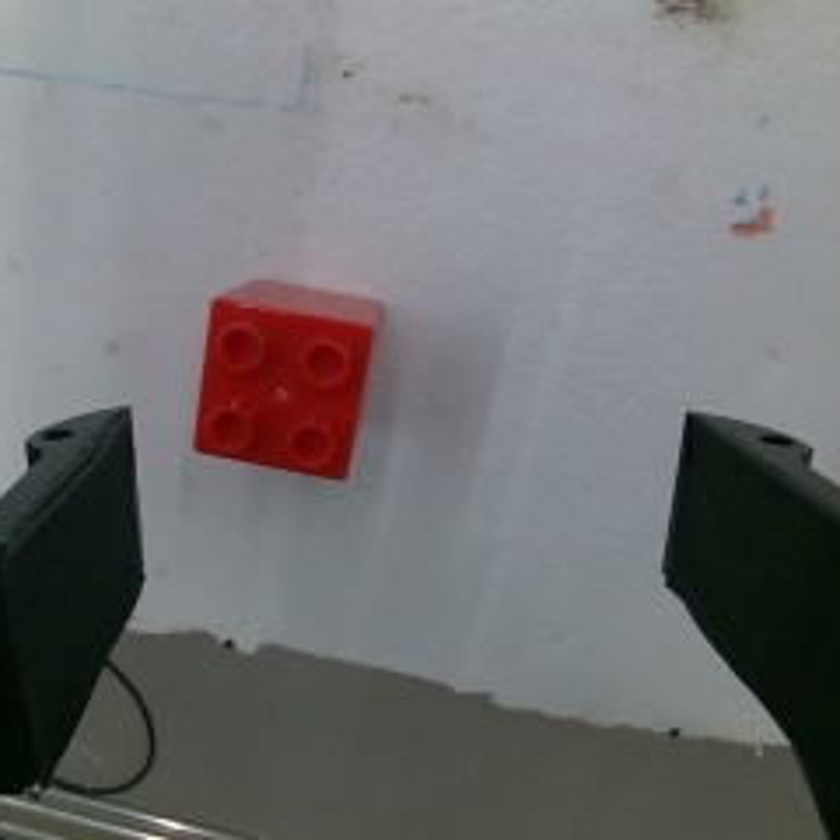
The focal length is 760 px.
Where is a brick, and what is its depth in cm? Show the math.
Pixel: (288, 376)
Edge pixels: (203, 360), (361, 391)
Size in the image = sqrt((361 - 203)**2 + (391 - 360)**2) = 161 px
Real size ~ 3.1 cm
Distance from the camera = focal length * real size / size in the image = 760 * 3.1 / 161 = 14.6 cm
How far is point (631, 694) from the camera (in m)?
0.199
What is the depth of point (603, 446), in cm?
18.2
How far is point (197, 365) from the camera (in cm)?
18.8
